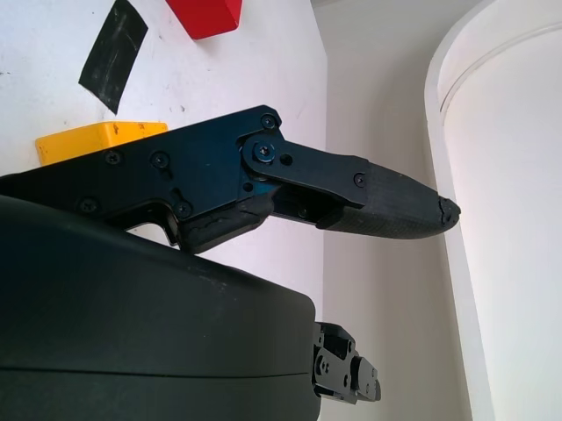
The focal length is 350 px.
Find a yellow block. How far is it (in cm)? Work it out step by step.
Location: (92, 139)
Edges: (38, 152), (154, 122)
Size in the image = √((154 - 38)² + (152 - 122)²) = 120 px
True size ≈ 5.7 cm
Depth = focal length · true size / size in the image = 350 · 5.7 / 120 = 16.6 cm
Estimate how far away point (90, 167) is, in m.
0.075
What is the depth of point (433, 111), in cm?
88.1
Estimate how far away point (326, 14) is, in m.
1.263
